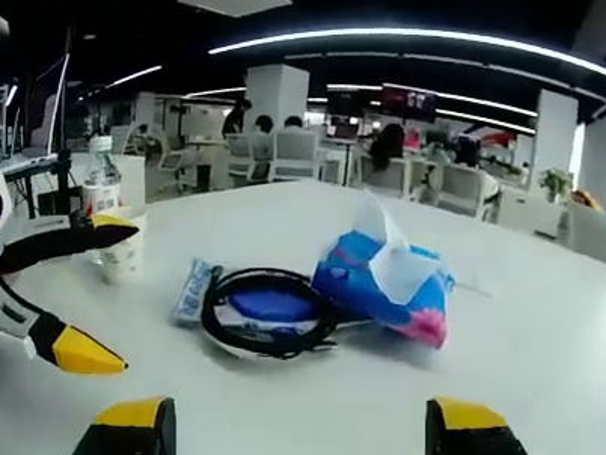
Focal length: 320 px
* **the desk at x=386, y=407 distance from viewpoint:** 8 inches
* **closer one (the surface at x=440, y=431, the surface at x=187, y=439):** The surface at x=440, y=431
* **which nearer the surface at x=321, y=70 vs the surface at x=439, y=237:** The surface at x=439, y=237
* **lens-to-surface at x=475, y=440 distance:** 3 inches
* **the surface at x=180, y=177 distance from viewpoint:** 160 inches
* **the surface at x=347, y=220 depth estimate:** 29 inches
